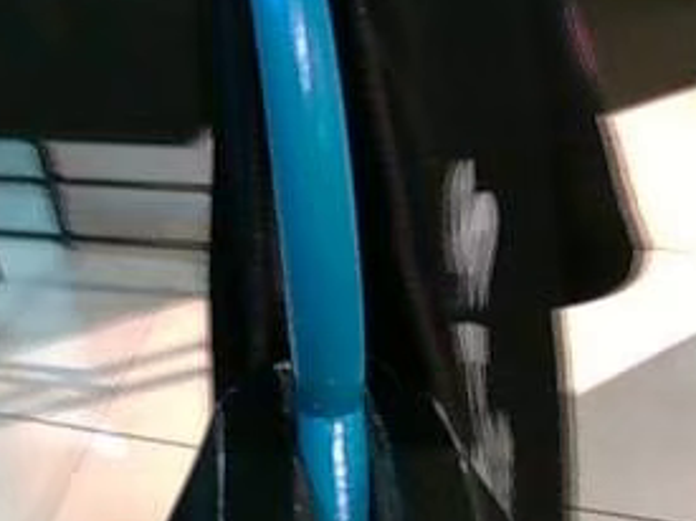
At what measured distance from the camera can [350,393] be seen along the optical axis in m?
0.081

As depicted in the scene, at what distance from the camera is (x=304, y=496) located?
77 millimetres

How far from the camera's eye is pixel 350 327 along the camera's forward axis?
80 millimetres

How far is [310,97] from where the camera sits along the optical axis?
0.080 metres

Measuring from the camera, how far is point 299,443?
0.264 feet
